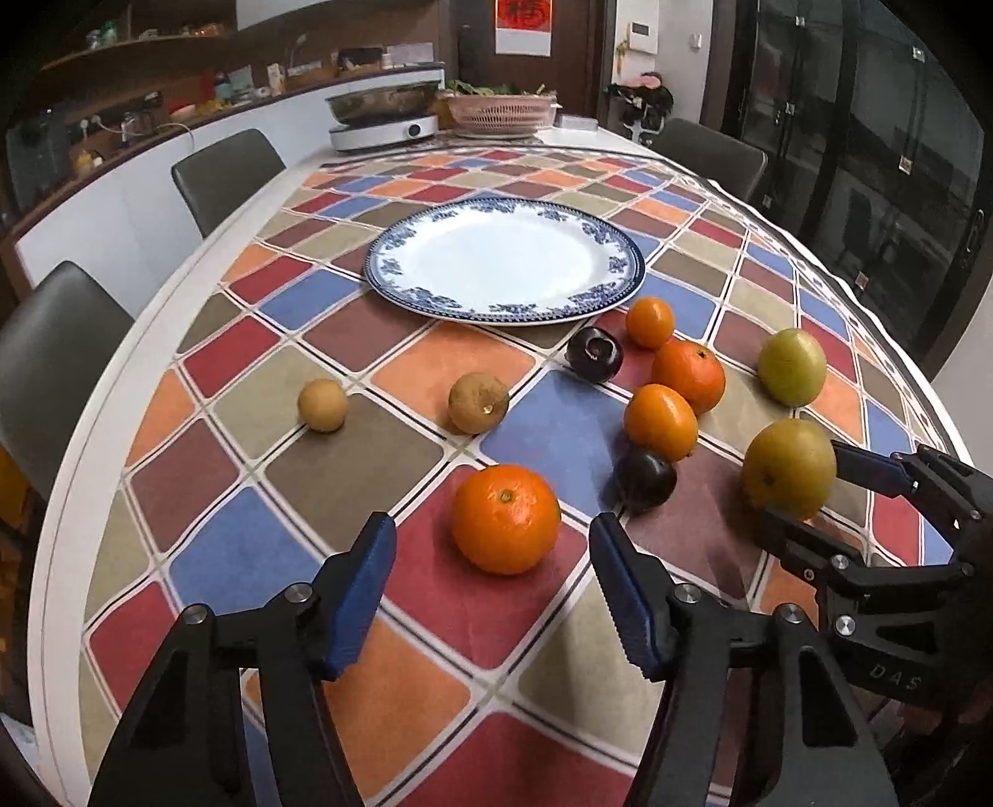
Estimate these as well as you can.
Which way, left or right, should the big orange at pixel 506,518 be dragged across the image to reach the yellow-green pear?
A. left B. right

B

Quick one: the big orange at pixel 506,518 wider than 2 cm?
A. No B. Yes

B

